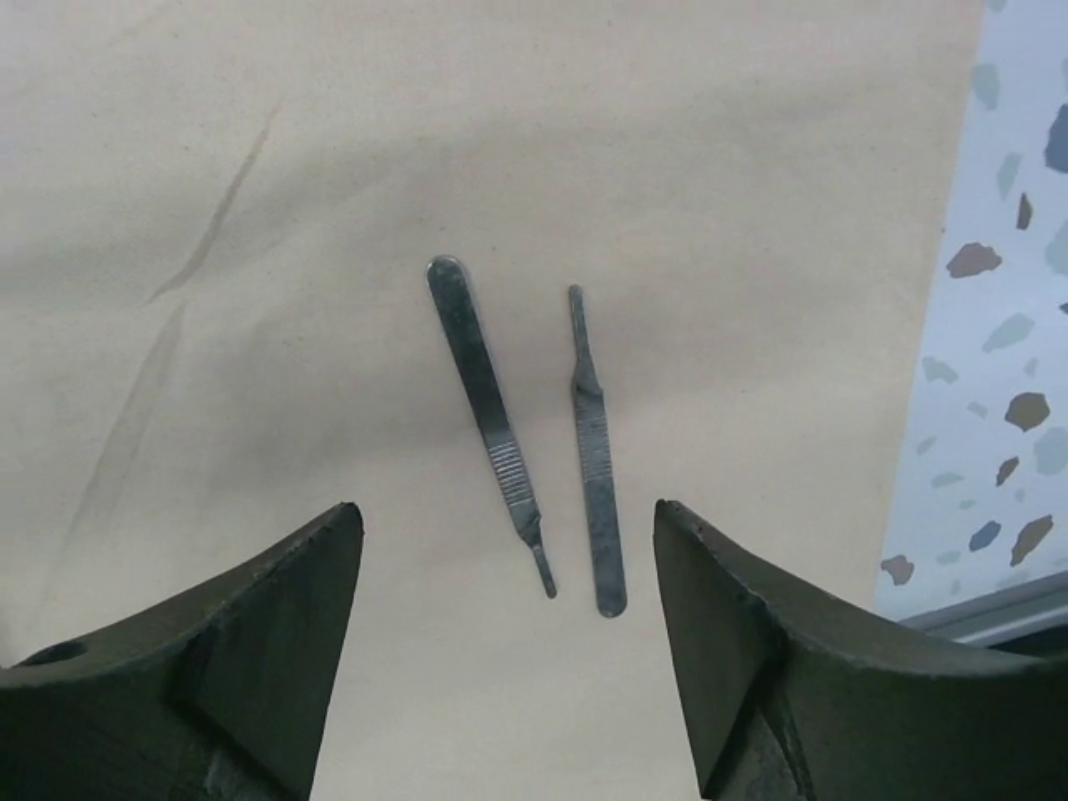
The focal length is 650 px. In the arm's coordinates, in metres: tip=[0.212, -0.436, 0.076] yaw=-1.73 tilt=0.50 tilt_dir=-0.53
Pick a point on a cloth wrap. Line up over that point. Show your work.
Cloth wrap: at (251, 151)
Spot straight below the gripper: (479, 417)
Error right in the picture ~ -0.056 m
Error up in the picture ~ 0.075 m
Picture right, in the arm's axes = (cos(yaw), sin(yaw)) = (cos(-1.73), sin(-1.73)) = (-0.159, -0.987)
Picture up, in the arm's axes = (-sin(yaw), cos(yaw)) = (0.987, -0.159)
Move = error right * picture right + error up * picture up = -0.056 * (-0.159, -0.987) + 0.075 * (0.987, -0.159) = (0.083, 0.043) m
Target = tip + move = (0.212, -0.436) + (0.083, 0.043) = (0.295, -0.393) m
Length of the move = sqrt(0.083**2 + 0.043**2) = 0.093 m
Lined up before the move (within 0.02 m)? 0.093 >= 0.02, so no
